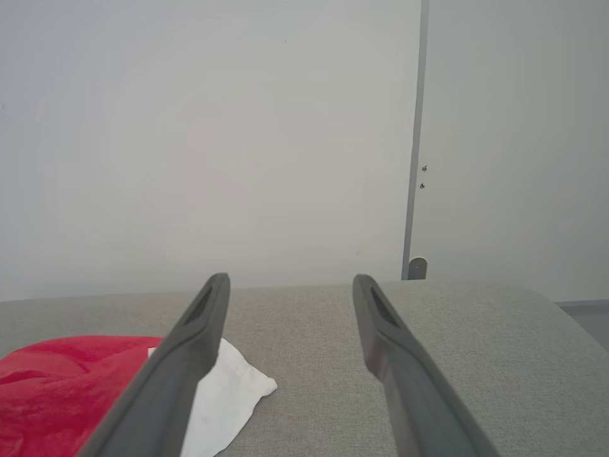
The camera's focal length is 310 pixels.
Prompt: How much distance separates the camera from pixel x=81, y=219? Answer in a sentence.
Response: I'd estimate 64.1 centimeters.

Prompt: Say which is more distant from the camera: pixel x=422, y=189 or pixel x=77, y=374. Tell me briefly.
Response: Pixel x=422, y=189.

Prompt: Are the camera and pixel x=551, y=418 more than 15 centimeters apart? Yes or no?
Response: Yes

Prompt: camera to pixel x=318, y=42 distance pls
Tell me briefly.
Response: 51.3 centimeters or so.

Prompt: I want to know how far pixel x=551, y=418 is from pixel x=495, y=343. Tell me briefly.
Response: 9.7 centimeters or so.

